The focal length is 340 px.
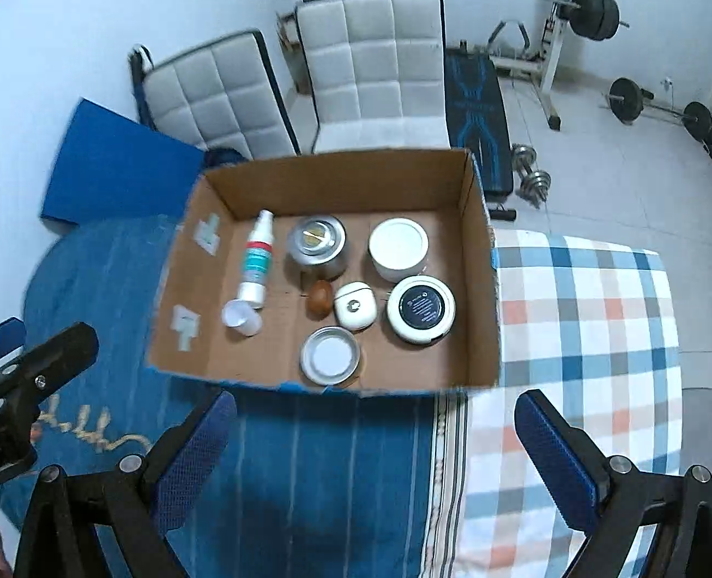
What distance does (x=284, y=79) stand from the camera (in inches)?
60.89

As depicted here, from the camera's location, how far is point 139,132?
2.071ft

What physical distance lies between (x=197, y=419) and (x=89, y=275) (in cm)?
55.9

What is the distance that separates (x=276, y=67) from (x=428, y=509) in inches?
73.01

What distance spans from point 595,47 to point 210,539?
2504 mm

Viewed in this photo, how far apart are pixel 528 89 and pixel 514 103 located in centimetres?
21.3

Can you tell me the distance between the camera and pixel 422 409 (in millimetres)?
330

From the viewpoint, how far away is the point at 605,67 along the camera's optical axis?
50.76 inches

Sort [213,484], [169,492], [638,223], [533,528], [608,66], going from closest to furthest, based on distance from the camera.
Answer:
[169,492], [533,528], [213,484], [638,223], [608,66]

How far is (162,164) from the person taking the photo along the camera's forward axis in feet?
2.313

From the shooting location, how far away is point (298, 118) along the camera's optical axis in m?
1.609

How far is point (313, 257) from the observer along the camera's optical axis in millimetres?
362

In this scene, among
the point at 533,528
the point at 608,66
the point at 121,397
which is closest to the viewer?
the point at 533,528

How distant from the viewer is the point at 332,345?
346 mm

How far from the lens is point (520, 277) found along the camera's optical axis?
36.7 cm

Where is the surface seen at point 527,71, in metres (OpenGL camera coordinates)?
(0.966, 1.270, -1.455)

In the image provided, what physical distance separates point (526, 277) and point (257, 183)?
1.134 feet

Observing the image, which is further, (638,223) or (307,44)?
(638,223)

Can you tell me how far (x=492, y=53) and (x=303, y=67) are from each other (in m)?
1.068

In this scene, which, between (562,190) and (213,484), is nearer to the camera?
(213,484)

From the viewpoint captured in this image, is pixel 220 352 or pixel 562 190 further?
pixel 562 190

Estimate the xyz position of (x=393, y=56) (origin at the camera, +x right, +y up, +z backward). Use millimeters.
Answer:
(92, 621, -737)

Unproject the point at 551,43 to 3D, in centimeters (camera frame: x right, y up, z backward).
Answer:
(95.8, 125.0, -113.4)
